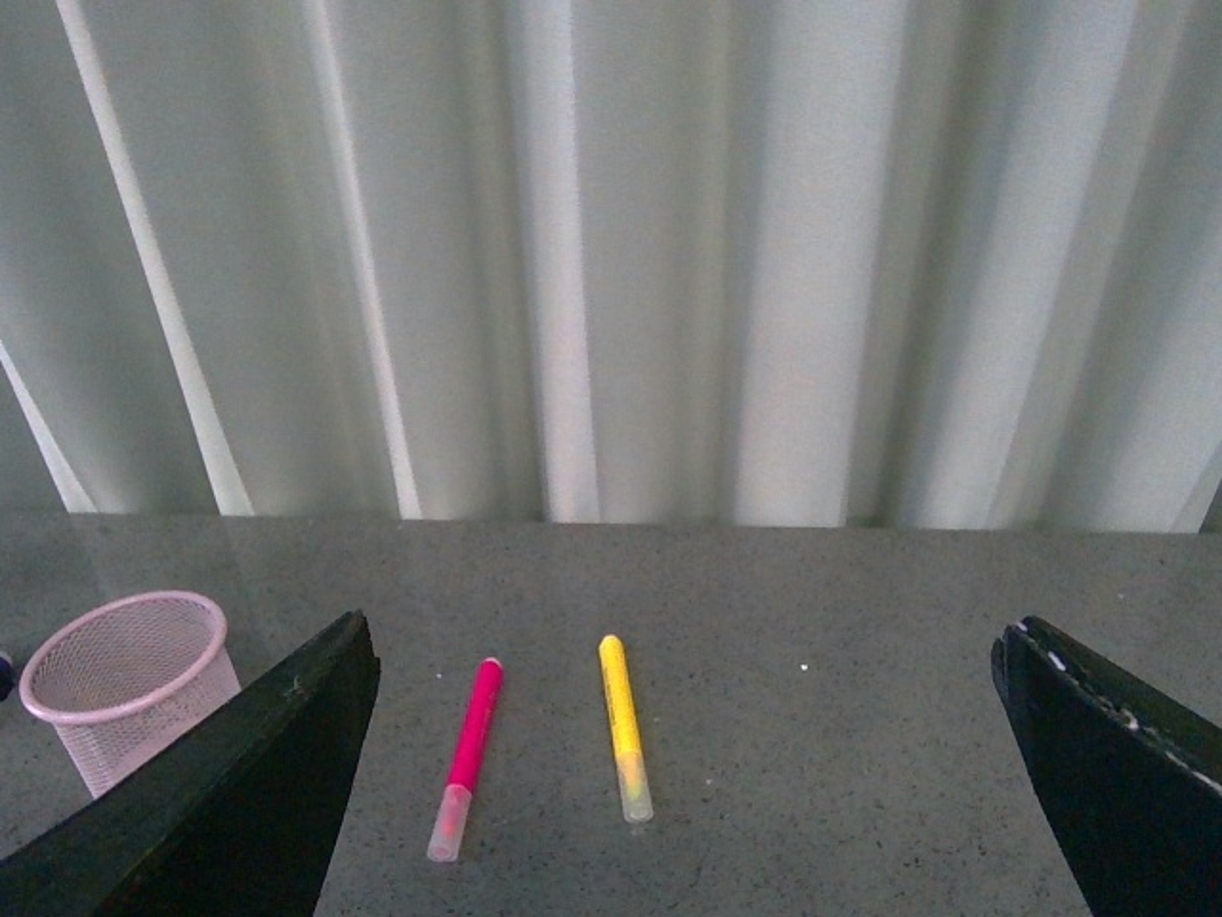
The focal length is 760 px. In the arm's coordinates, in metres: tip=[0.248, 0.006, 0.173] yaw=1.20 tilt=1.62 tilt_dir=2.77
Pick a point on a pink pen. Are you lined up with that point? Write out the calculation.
Pink pen: at (466, 747)
Going straight down, the gripper lands: below the image
Gap right in the image ~ -0.099 m
Gap up in the image ~ 0.233 m
Image right, in the arm's axes = (cos(yaw), sin(yaw)) = (cos(1.20), sin(1.20)) = (0.362, 0.932)
Image up, in the arm's axes = (-sin(yaw), cos(yaw)) = (-0.932, 0.362)
Move = gap right * image right + gap up * image up = -0.099 * (0.362, 0.932) + 0.233 * (-0.932, 0.362) = (-0.253, -0.008) m
Goal = tip + move = (0.248, 0.006) + (-0.253, -0.008) = (-0.005, -0.002) m
Length of the move = sqrt((-0.253)**2 + (-0.008)**2) = 0.253 m
Lined up (within 0.02 m)? 0.253 >= 0.02, so no
